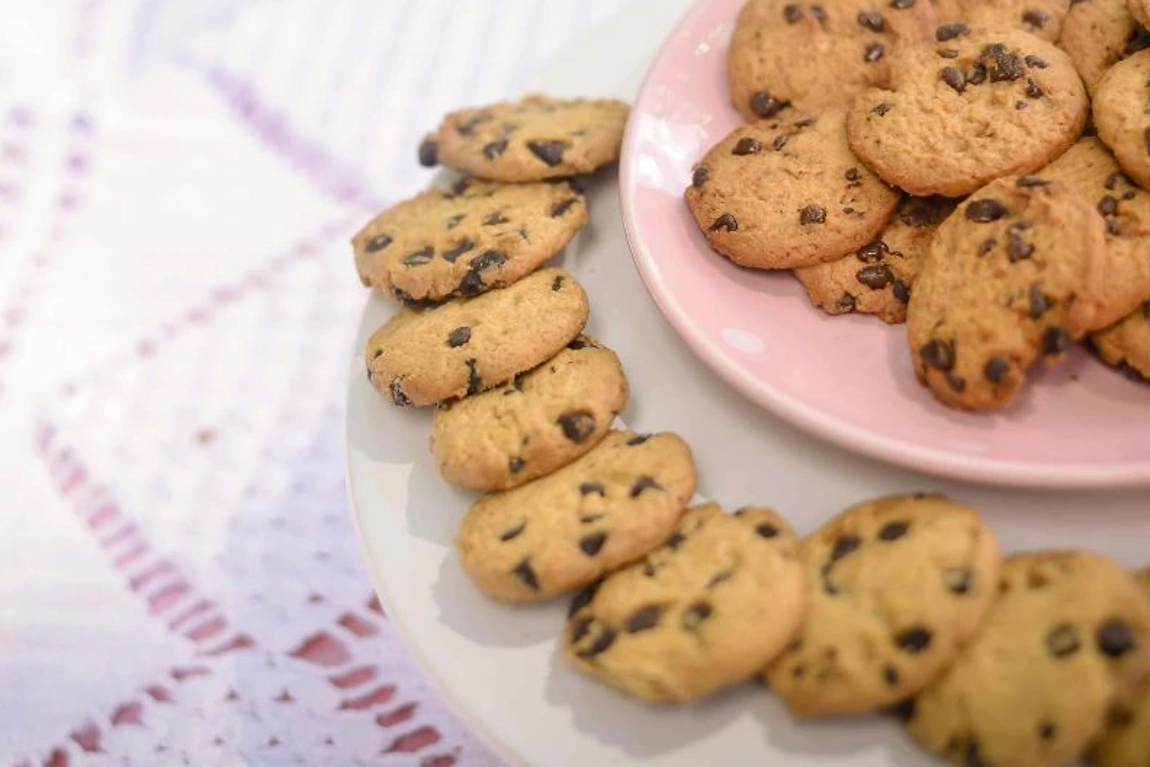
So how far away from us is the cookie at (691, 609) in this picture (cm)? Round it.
The cookie at (691, 609) sits about 41 cm away.

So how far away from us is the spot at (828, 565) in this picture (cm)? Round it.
The spot at (828, 565) sits about 42 cm away.

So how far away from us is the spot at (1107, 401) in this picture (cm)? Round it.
The spot at (1107, 401) sits about 44 cm away.

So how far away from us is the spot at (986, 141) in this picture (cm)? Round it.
The spot at (986, 141) sits about 46 cm away.

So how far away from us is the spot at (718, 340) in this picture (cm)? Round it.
The spot at (718, 340) sits about 46 cm away.

